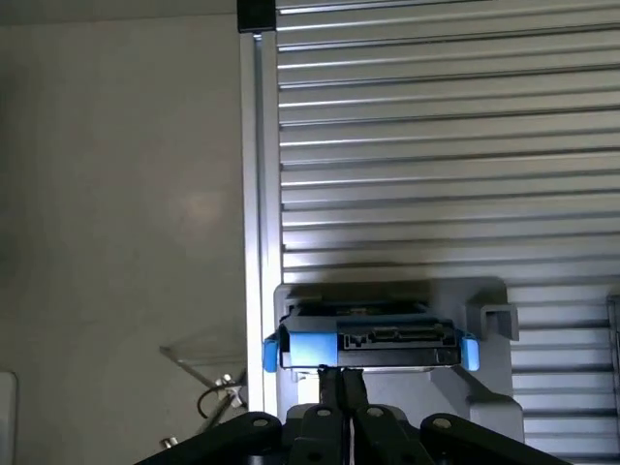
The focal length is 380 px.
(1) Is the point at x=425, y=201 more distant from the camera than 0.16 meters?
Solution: Yes.
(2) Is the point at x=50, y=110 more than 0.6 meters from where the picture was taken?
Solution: Yes.
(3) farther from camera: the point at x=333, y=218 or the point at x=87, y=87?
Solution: The more distant is the point at x=87, y=87.
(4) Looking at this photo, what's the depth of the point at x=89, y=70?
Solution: Looks like 1.33 meters.
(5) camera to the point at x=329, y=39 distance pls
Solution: 0.38 meters from the camera.
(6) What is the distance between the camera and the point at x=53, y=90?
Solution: Depth: 1.35 meters.
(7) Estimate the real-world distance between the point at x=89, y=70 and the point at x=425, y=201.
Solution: Around 1.43 meters.
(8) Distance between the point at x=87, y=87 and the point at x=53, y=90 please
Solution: ~0.13 meters
